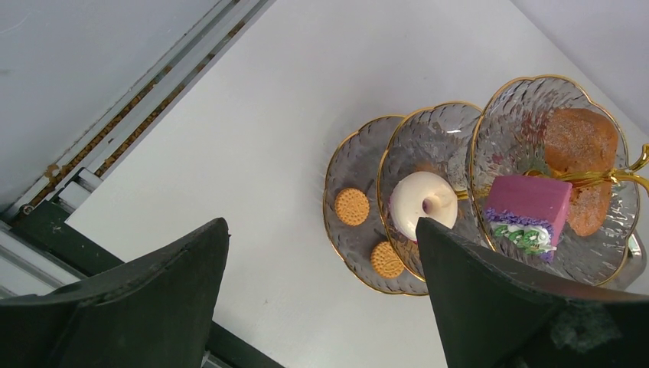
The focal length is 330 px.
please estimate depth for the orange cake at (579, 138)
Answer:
Looks like 23.9 centimetres.
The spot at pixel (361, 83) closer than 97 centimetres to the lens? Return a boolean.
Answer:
True
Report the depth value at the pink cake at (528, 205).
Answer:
It's 21.1 centimetres away.
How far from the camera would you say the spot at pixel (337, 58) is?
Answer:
About 47.2 centimetres.
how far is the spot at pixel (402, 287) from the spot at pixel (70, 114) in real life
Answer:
approx 44.7 centimetres
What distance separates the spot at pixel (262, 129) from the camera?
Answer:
42.7 centimetres or so.
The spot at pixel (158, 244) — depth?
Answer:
Close to 37.4 centimetres.
